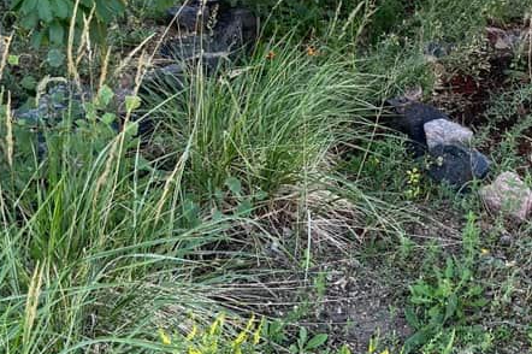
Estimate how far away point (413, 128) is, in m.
2.978
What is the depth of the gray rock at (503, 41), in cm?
372.0
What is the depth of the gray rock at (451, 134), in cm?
284.2
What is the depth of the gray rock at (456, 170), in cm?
272.1
